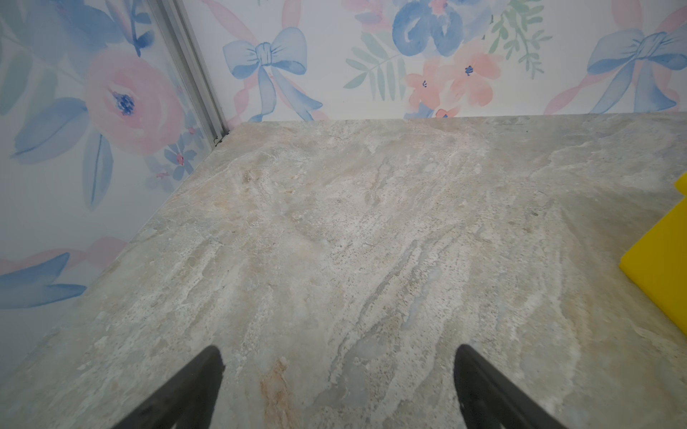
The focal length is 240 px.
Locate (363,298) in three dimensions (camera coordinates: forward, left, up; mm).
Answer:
(192, -19, -60)

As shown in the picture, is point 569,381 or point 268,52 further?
point 268,52

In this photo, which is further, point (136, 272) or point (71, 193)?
point (71, 193)

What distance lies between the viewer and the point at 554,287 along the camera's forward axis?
0.186 metres

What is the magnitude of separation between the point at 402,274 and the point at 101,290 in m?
0.270

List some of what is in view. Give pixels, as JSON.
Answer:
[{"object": "bin", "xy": [661, 260]}]

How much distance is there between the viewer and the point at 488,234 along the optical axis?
22.7 cm

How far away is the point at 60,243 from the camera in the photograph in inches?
9.99

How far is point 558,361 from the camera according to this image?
152 mm

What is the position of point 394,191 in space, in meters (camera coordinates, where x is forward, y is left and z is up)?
(0.284, -0.066, 0.030)

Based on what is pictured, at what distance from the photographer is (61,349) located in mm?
183

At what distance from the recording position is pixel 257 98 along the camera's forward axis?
45.0 centimetres

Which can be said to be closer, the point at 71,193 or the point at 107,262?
the point at 71,193

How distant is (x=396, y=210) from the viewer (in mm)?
261

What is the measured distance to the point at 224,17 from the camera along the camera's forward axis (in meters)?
0.379

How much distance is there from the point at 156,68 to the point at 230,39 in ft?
0.397

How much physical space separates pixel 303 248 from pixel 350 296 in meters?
0.067

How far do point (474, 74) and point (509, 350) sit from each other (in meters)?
0.393
